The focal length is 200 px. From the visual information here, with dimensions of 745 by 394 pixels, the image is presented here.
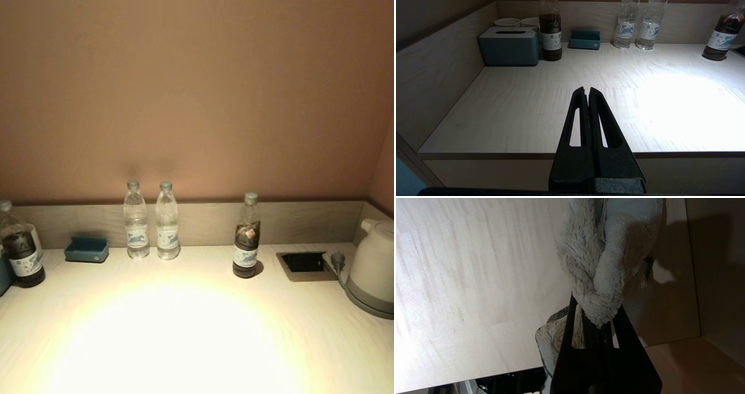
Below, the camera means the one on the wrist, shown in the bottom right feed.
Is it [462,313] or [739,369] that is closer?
[739,369]

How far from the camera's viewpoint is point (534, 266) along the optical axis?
247mm

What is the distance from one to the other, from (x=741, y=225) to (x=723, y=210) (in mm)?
22

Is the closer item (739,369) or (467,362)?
(739,369)

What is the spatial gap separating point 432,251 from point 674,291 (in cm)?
30.3

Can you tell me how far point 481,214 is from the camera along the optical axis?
0.240 meters

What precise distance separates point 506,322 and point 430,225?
15.0cm

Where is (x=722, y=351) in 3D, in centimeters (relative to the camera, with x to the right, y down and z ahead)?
(16.0, 5.9, 20.4)

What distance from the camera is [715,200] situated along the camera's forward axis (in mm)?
155

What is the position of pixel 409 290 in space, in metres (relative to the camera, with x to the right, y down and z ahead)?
(-0.211, -0.008, 0.269)

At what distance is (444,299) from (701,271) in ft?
1.024

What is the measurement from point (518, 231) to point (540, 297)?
0.082 m

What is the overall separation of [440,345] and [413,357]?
4.6 centimetres

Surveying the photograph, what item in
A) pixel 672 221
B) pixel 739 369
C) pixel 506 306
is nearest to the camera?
pixel 739 369

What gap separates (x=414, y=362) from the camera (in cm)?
28.9

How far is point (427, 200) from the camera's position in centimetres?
24.4

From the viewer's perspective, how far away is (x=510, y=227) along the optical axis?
24.0cm

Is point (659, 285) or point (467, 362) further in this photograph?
point (467, 362)

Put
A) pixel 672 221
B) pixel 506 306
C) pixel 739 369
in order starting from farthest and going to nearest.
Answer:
pixel 506 306 → pixel 672 221 → pixel 739 369

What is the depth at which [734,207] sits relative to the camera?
5.39 inches

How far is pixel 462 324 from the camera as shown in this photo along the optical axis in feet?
0.891

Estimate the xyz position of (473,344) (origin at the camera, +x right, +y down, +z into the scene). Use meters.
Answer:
(-0.131, 0.066, 0.276)

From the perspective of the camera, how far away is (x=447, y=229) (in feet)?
0.816
